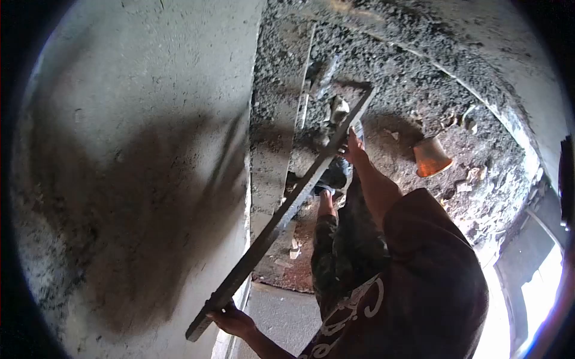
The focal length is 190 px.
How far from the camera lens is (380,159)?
105.9 cm

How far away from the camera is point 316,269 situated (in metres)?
0.628

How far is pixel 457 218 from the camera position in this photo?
1179 millimetres

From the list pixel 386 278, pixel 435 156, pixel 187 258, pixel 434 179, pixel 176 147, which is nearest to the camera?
pixel 386 278

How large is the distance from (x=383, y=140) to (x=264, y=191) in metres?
0.848

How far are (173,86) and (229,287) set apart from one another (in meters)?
0.457

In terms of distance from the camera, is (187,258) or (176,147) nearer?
(176,147)

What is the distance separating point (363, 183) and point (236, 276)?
0.400m

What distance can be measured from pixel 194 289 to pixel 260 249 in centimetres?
34.0

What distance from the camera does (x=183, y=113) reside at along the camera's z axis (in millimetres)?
313

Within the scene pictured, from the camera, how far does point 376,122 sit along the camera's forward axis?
922 millimetres

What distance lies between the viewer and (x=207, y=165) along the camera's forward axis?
0.498 m

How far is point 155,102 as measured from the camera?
0.733 feet

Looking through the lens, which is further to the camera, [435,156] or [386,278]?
[435,156]

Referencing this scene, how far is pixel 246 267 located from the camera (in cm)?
40.5

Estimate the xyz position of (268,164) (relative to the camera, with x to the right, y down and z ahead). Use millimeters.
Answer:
(-145, -108, 1110)

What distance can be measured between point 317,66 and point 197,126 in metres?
0.656

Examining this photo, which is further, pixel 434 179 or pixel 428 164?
pixel 434 179

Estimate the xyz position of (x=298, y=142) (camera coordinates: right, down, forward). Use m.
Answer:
(0.035, -0.234, 1.062)

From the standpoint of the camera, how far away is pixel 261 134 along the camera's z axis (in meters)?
0.964

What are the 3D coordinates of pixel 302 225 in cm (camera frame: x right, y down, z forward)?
(8.4, 35.8, 150.9)

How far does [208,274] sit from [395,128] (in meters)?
1.197

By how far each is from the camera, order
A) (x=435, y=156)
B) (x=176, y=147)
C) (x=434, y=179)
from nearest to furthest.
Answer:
1. (x=176, y=147)
2. (x=435, y=156)
3. (x=434, y=179)
